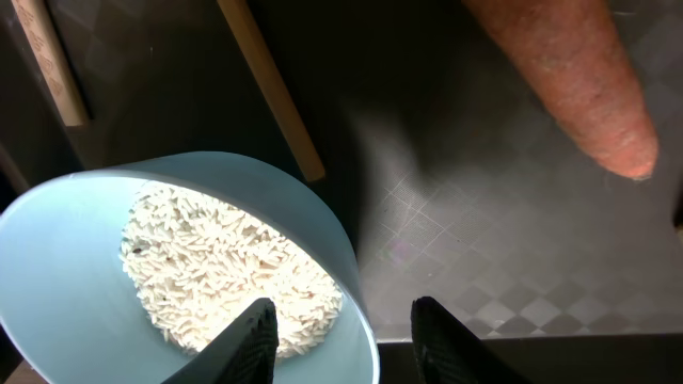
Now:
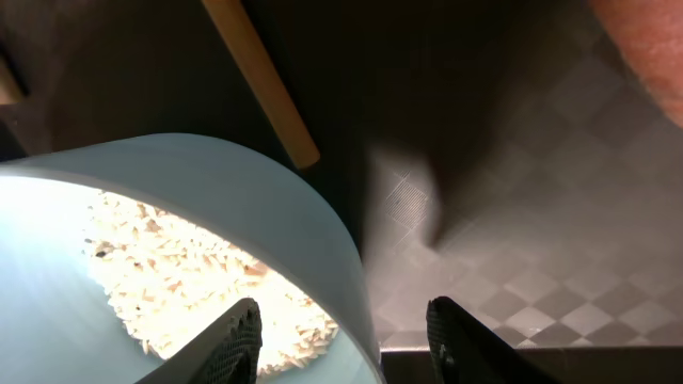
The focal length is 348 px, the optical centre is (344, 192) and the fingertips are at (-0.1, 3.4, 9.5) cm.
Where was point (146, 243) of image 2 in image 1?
[179, 241]
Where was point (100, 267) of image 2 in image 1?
[134, 262]
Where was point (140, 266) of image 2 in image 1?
[172, 260]
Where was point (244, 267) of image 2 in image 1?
[260, 261]
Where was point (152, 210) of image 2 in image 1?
[185, 213]
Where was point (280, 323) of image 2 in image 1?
[286, 313]
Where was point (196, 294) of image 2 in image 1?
[219, 285]
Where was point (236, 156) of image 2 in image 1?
[261, 169]
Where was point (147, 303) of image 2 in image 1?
[174, 293]
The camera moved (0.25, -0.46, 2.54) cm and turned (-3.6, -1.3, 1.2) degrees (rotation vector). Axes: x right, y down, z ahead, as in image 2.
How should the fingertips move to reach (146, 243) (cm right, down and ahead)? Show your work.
Match in image 1: (179, 241)
Lens distortion: small
With the camera's turn undone = (179, 241) rotated by (3.6, 1.3, -1.2) degrees = (191, 222)
Shift in x = 191 - 146 = 45 px
Pixels from centre = 191 - 344 = -153 px
Depth = (focal length * move right - pixels from centre * move ahead) / shift = (348 * 0.25 - (-153) * 2.54) / 45 = (87 - (-388.62)) / 45 = 475.62 / 45 = 10.6 cm
Right of the camera = (x - centre x) * depth / focal length = (146 - 344) * 10.6 / 348 = -6.0 cm
Down from the camera = (y - centre y) * depth / focal length = (243 - 192) * 10.6 / 348 = 1.6 cm
Offset = (right, down, depth) - fingertips = (-6.0, 1.6, 10.6) - (-0.1, 3.4, 9.5) = (-5.9, -1.8, 1.1) cm
If I closed now, would that point be between the fingertips? no
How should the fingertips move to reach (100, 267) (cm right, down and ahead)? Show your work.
Match in image 1: (134, 262)
Lens distortion: small
With the camera's turn undone = (134, 262) rotated by (3.6, 1.3, -1.2) degrees = (148, 243)
Shift in x = 148 - 100 = 48 px
Pixels from centre = 148 - 344 = -196 px
Depth = (focal length * move right - pixels from centre * move ahead) / shift = (348 * 0.25 - (-196) * 2.54) / 48 = (87 - (-497.84)) / 48 = 584.84 / 48 = 12.2 cm
Right of the camera = (x - centre x) * depth / focal length = (100 - 344) * 12.2 / 348 = -8.6 cm
Down from the camera = (y - centre y) * depth / focal length = (267 - 192) * 12.2 / 348 = 2.6 cm
Offset = (right, down, depth) - fingertips = (-8.6, 2.6, 12.2) - (-0.1, 3.4, 9.5) = (-8.5, -0.8, 2.7) cm
If I closed now, would that point be between the fingertips? no
